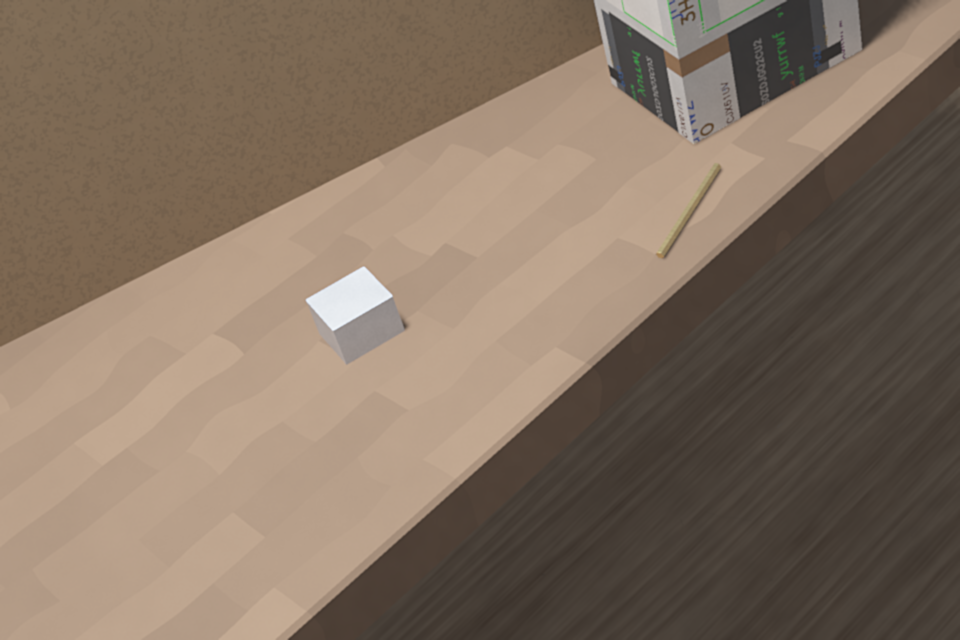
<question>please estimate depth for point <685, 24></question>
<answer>~69.0 centimetres.</answer>
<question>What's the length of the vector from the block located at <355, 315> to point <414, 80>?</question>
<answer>~14.7 centimetres.</answer>
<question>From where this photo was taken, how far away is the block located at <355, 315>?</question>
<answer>~66.7 centimetres.</answer>
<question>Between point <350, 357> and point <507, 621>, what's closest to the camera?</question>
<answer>Point <350, 357>.</answer>
